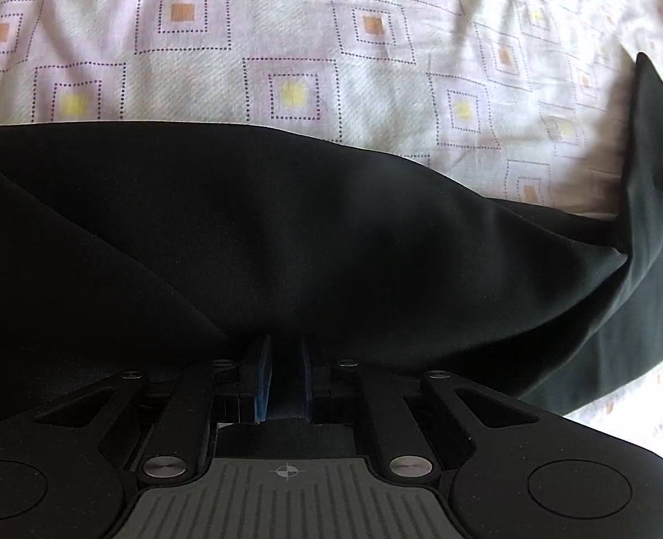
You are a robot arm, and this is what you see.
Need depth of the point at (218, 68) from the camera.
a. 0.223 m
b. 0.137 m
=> b.
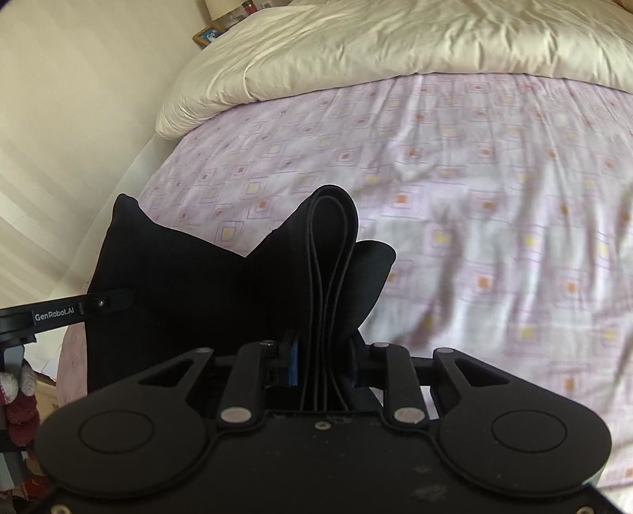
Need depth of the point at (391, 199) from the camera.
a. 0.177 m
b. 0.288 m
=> b.
